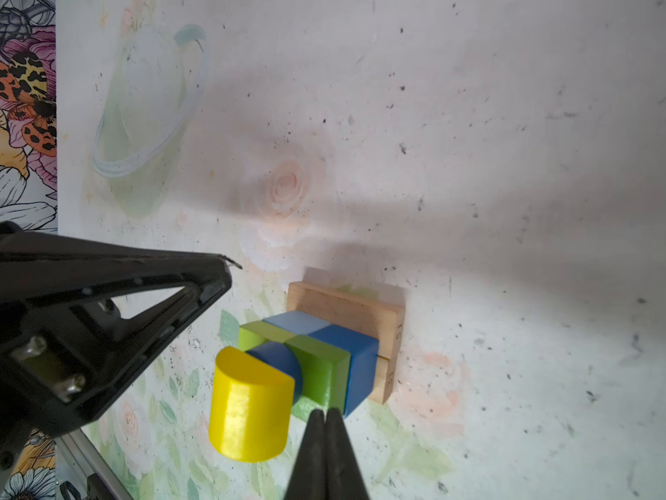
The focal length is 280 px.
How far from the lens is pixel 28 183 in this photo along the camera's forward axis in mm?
483

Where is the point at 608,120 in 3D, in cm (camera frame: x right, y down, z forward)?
(10.8, -4.7, 11.6)

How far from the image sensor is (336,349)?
0.126m

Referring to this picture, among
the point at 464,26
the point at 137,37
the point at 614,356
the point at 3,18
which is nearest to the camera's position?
the point at 614,356

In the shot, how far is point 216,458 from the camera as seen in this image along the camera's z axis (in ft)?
0.821

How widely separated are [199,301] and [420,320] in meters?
0.112

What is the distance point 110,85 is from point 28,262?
14.83 inches

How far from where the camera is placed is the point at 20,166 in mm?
475

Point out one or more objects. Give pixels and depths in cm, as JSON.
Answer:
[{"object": "light blue cube", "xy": [298, 322], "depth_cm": 15.7}, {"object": "blue cylinder", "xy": [278, 359], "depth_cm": 11.6}, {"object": "dark blue cube", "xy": [358, 350], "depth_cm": 13.3}, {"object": "yellow half-round", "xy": [250, 411], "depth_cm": 9.7}]

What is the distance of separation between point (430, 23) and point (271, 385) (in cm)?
17.9

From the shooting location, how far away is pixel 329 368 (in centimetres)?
11.5

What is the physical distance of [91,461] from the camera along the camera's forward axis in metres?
0.427

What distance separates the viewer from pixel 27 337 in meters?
0.087

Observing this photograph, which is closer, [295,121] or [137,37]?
[295,121]

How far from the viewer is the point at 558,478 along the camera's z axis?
0.398 ft

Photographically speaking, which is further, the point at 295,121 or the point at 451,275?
the point at 295,121

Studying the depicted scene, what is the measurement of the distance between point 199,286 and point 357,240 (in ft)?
0.307

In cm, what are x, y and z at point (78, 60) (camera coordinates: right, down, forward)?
(-37.6, -26.1, 41.6)
